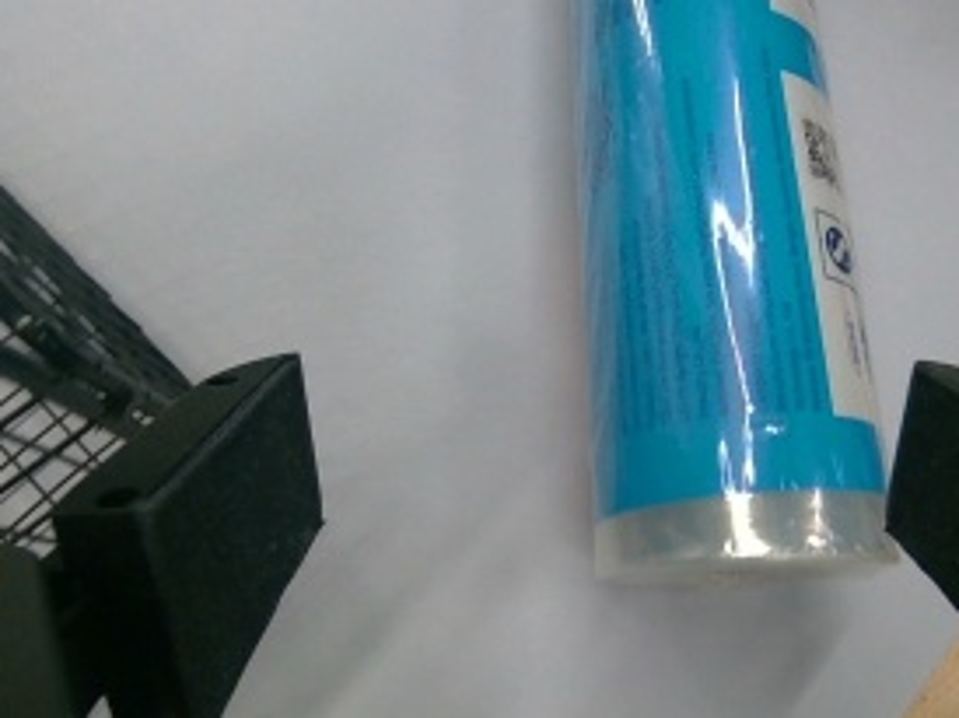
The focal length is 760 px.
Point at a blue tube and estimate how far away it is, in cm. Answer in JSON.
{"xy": [722, 281], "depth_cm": 14.6}
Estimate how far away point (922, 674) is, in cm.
18.3
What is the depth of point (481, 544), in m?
0.188
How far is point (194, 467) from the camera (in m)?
0.074
